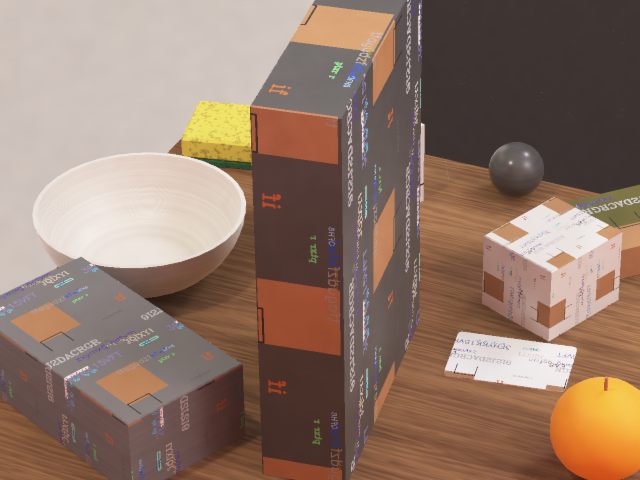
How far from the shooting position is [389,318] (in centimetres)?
174.1

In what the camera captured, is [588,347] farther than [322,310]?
Yes

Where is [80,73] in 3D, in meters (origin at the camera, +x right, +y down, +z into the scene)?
(-0.364, -0.253, 3.876)

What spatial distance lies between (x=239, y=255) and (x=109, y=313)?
19.2 cm

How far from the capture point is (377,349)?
5.637ft

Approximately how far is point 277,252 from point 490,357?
26.6 cm

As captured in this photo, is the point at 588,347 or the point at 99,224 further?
the point at 99,224

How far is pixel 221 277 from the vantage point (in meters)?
1.894

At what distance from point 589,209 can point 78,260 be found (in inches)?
15.37

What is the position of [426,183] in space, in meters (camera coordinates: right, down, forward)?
(0.083, -0.044, 1.999)

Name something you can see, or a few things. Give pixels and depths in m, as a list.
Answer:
- bowl (142, 219): 1.940 m
- box (551, 268): 1.790 m

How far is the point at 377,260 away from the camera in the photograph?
1679mm

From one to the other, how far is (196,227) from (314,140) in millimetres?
399

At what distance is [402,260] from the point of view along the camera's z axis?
1755mm

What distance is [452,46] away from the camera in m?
2.390

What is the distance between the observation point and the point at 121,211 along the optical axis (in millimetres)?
1940

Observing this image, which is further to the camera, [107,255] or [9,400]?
[107,255]

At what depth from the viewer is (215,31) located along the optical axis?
398.0 cm
